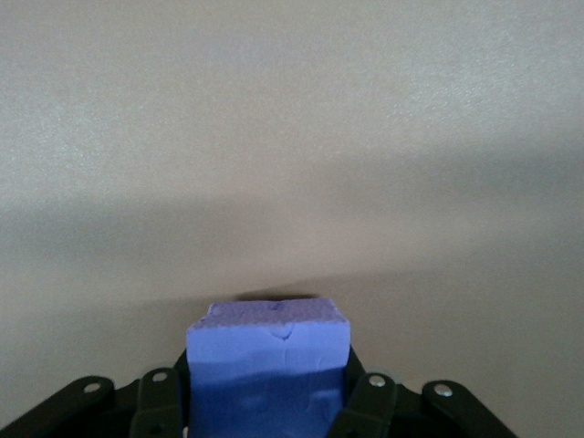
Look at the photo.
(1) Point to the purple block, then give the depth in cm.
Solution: 267,360, 13 centimetres
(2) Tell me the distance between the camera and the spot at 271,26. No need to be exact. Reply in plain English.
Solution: Along the camera's viewing axis, the spot at 271,26 is 16 centimetres out.
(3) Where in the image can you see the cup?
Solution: I can't tell, because I don't see any cup.
